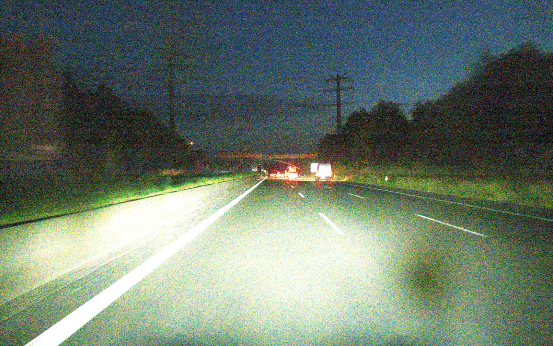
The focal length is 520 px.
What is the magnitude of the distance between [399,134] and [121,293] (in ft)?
247

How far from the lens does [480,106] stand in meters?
51.8

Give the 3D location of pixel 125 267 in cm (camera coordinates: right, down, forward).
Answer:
(-248, 147, 866)

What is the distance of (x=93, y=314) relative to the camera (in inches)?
229

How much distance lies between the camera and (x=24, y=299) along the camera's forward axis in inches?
252

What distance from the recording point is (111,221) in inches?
411

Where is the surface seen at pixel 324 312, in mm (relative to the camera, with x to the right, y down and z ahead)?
(539, 1480, 5831)

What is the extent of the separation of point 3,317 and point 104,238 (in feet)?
14.0

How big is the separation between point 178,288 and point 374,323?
288 cm

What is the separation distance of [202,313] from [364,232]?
326 inches

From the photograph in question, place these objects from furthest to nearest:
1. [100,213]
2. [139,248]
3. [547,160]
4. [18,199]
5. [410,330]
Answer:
[547,160] > [139,248] > [100,213] > [18,199] > [410,330]

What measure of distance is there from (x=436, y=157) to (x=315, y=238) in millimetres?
51253

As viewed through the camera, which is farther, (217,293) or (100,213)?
(100,213)

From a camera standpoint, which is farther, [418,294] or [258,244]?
[258,244]

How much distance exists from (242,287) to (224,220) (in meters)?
9.43

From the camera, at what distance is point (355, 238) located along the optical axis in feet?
40.0

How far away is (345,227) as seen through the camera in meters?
14.5

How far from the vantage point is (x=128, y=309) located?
602 cm

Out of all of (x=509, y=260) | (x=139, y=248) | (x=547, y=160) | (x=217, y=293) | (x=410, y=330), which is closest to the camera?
(x=410, y=330)

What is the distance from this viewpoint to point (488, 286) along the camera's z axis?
284 inches

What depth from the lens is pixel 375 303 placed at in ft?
20.7

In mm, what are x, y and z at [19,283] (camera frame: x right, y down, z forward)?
(-3140, 1286, 6493)
